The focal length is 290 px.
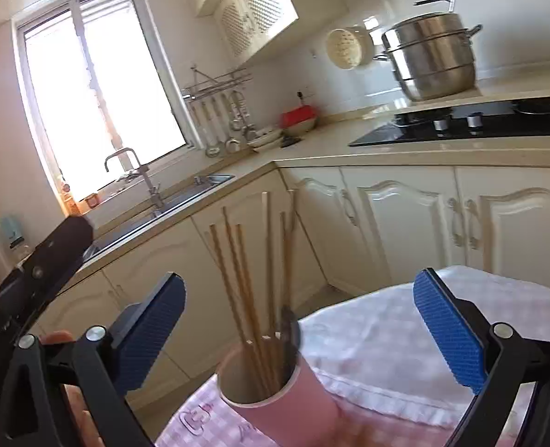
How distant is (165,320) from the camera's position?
9.8 centimetres

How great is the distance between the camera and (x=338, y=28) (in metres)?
1.163

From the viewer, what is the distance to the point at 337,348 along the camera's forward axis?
32.8 centimetres

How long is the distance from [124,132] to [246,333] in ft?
5.393

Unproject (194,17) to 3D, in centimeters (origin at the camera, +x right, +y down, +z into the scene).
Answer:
(-55.1, -128.0, 142.2)

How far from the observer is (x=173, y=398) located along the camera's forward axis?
3.828 ft

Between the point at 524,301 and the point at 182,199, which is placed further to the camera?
the point at 182,199

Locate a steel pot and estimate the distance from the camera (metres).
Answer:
(432, 54), 0.595 metres

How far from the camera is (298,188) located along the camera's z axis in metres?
1.171

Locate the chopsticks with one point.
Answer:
[251,295]

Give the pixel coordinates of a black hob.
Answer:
[483,119]

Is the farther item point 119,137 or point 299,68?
point 299,68

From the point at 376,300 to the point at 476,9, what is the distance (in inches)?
40.65

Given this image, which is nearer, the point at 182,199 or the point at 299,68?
the point at 182,199

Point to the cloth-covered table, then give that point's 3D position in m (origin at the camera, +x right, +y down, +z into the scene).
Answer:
(421, 362), at (0.153, 0.156, 0.254)

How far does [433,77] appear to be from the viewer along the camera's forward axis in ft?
2.082

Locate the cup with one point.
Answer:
[279, 397]

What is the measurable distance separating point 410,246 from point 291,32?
1.115 meters

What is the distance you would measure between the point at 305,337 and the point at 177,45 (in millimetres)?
1740

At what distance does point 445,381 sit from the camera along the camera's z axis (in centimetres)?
21.7

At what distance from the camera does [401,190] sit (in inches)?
27.96

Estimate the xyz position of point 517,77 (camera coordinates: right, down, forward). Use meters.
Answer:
(0.727, -0.420, 0.537)
